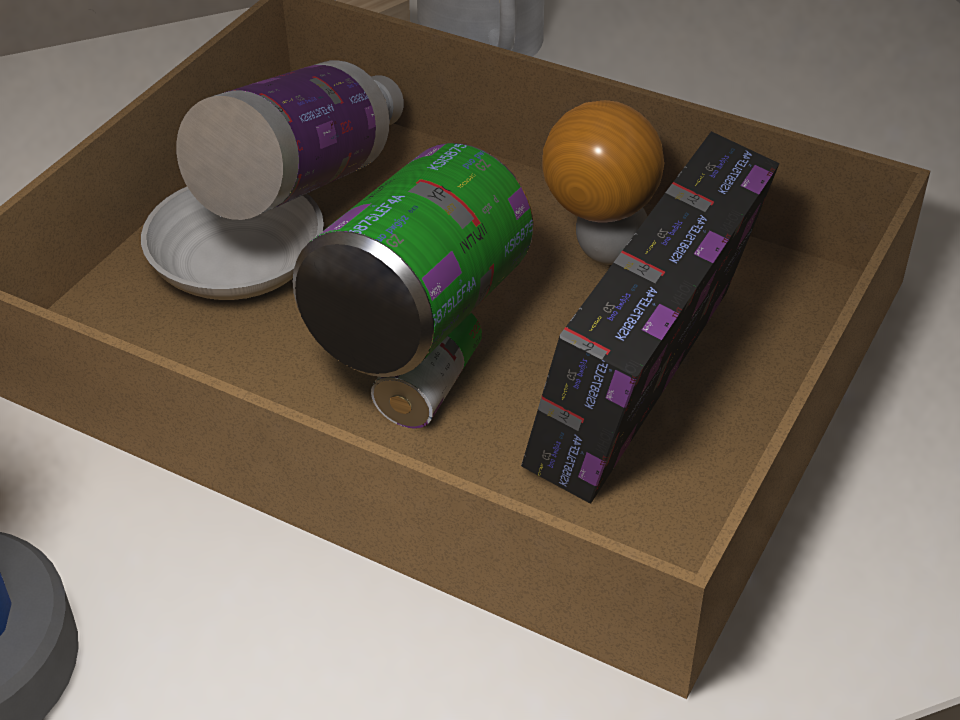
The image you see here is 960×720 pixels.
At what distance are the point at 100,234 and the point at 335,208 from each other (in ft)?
0.435

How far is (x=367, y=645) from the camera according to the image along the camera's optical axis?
0.630 metres

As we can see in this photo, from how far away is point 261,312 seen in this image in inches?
30.74

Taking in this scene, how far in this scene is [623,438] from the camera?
67.6 cm

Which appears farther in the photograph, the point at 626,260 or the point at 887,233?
the point at 887,233

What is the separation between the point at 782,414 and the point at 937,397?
81mm

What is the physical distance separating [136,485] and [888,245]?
1.238ft

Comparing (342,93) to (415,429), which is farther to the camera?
(342,93)

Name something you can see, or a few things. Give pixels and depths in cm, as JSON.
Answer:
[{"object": "battery", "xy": [429, 380], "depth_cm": 70.2}, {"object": "bowl", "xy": [227, 246], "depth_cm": 81.5}]

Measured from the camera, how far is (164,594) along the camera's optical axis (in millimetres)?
651

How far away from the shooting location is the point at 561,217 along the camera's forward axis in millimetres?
837

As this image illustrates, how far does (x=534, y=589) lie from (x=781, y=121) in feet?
1.365

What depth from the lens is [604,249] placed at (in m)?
0.783

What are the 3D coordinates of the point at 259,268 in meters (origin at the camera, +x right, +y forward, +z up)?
(-0.120, 0.801, 0.050)

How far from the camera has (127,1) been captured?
50.00 inches

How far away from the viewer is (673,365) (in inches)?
28.37

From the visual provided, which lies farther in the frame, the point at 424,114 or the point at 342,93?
the point at 424,114

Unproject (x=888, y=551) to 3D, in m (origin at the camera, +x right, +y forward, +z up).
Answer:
(0.185, 0.665, -0.087)
